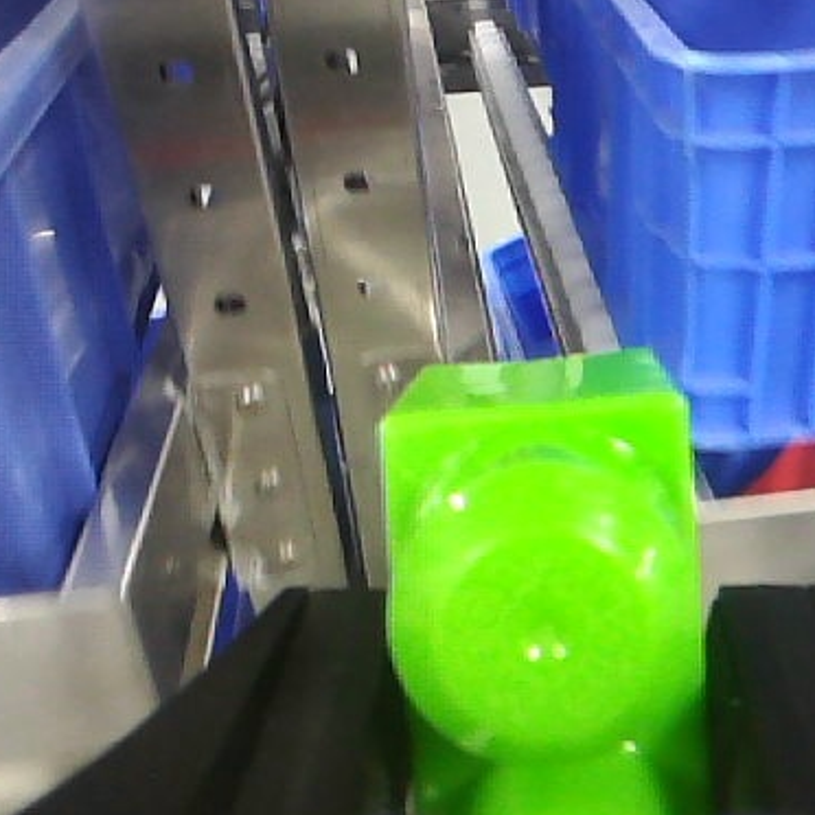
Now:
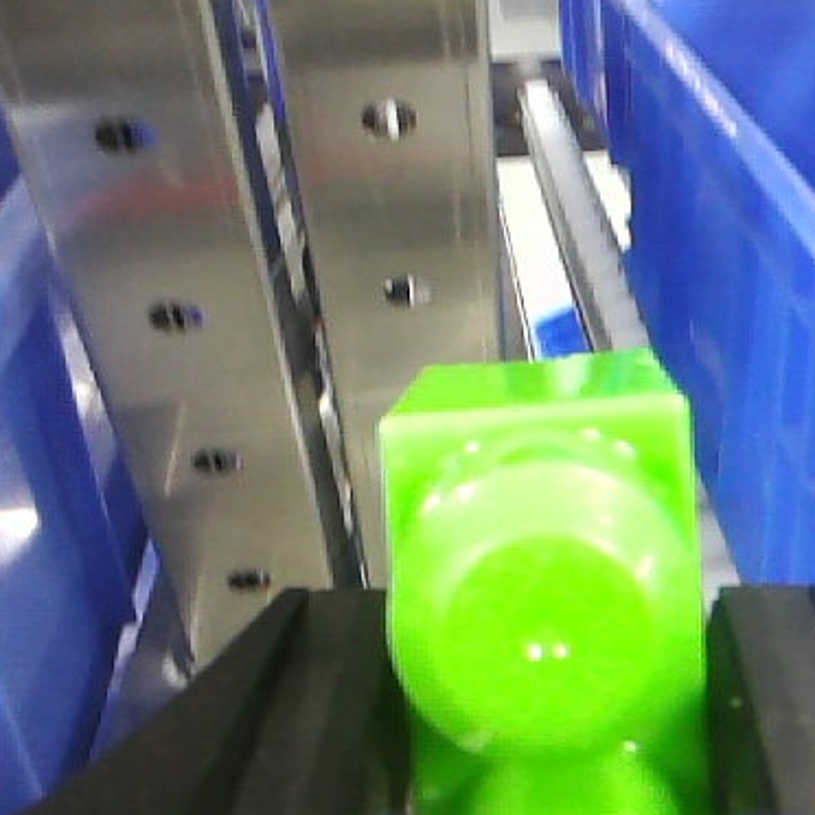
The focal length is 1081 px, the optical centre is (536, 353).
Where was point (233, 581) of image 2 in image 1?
[218, 303]
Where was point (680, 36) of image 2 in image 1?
out of view
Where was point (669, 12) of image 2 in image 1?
out of view
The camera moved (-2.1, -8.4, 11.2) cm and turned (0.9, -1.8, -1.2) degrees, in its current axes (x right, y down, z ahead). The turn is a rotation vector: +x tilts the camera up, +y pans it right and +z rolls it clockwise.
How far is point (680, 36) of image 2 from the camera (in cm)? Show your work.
Same point in image 1: out of view, so can't triangulate
Estimated depth ≈ 62.5 cm
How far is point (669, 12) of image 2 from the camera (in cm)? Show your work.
Same point in image 1: out of view, so can't triangulate
Estimated depth ≈ 61.7 cm
